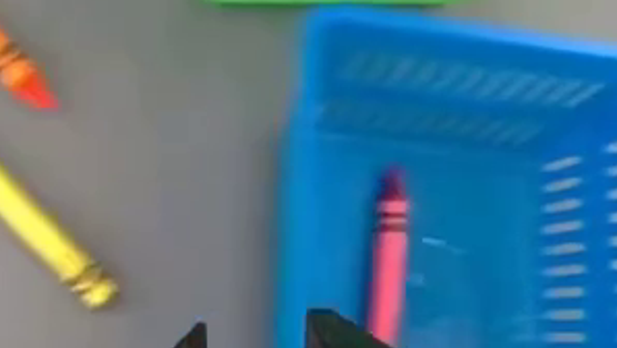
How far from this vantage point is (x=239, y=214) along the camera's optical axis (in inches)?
8.38

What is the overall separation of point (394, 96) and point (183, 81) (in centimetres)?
6.6

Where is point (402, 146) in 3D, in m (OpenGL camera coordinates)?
(0.030, 0.009, -0.234)

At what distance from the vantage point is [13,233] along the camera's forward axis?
0.188m

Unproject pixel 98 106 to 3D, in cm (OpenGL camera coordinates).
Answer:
(-6.7, 2.2, -20.7)

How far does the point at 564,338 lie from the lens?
0.733 feet

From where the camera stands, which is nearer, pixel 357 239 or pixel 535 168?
pixel 357 239

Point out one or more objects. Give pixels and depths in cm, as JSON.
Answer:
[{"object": "pink crayon", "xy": [392, 255], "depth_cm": 21.6}]

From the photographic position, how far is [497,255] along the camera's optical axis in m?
0.237

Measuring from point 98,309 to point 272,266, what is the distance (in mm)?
56

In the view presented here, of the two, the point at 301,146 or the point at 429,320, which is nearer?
the point at 301,146

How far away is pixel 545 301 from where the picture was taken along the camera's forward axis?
0.232m

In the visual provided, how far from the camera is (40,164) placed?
0.196 metres

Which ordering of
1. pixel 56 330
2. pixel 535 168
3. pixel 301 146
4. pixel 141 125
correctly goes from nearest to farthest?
pixel 301 146
pixel 56 330
pixel 141 125
pixel 535 168

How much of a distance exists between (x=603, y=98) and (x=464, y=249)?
0.197ft

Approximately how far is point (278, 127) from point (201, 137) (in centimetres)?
2.6

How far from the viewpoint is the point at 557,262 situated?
231 millimetres

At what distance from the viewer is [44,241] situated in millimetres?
184
